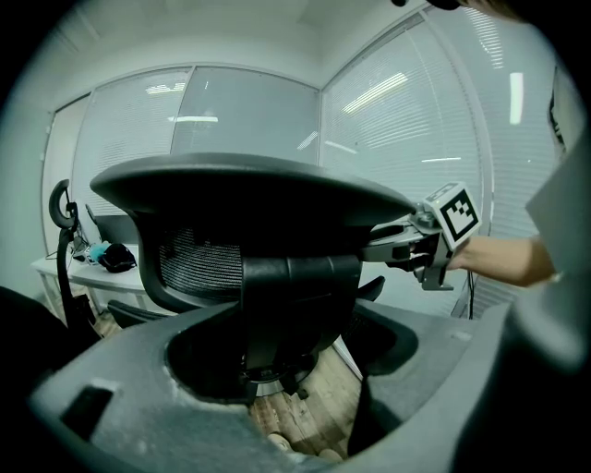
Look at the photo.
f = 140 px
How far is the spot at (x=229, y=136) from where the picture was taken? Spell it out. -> Eighty-nine centimetres
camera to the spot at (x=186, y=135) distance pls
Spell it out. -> Seventy-six centimetres
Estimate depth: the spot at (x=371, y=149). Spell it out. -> Sixty-nine centimetres
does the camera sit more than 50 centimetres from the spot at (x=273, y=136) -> Yes
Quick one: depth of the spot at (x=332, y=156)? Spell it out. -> One hundred two centimetres
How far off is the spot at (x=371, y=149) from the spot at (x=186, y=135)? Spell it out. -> One hundred thirty centimetres
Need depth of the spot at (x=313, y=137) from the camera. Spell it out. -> One hundred fifteen centimetres
